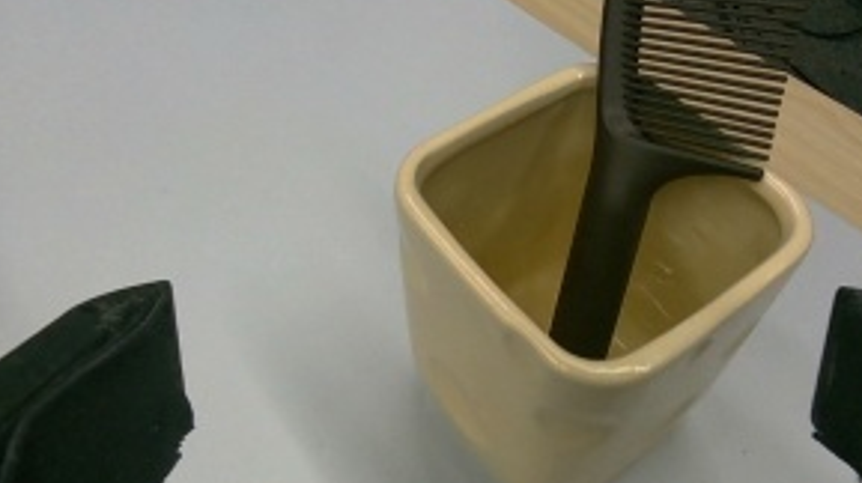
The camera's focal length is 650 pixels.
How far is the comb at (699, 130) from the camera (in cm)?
16.2
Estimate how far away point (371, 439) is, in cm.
23.5
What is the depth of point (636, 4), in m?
0.159
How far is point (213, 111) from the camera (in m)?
0.337
